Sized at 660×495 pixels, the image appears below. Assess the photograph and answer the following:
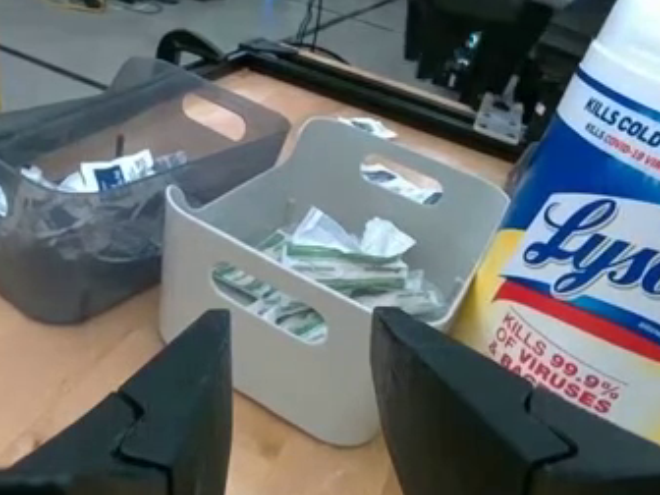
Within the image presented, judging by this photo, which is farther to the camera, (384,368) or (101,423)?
(384,368)

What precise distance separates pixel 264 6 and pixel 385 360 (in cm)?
435.7

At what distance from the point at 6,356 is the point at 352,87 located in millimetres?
568

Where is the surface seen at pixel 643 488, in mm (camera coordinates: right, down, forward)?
(22, 17, 49)

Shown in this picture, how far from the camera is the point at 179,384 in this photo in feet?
0.249

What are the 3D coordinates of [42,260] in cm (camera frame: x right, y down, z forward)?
(-13.3, 0.6, 27.9)

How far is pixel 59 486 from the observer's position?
3.4cm

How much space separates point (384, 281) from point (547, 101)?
1.407 feet

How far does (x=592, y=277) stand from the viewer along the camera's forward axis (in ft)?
0.761

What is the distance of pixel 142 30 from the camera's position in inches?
126.69

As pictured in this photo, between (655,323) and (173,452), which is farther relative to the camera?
(655,323)

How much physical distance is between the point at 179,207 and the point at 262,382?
88 mm

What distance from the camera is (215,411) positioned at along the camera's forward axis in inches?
3.21

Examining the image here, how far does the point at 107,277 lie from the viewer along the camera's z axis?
30.4 cm

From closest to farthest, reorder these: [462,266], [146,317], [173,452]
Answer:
[173,452] → [146,317] → [462,266]

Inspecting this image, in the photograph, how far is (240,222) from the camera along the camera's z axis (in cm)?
36.5

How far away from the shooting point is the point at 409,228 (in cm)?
42.4

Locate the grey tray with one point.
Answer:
(332,283)
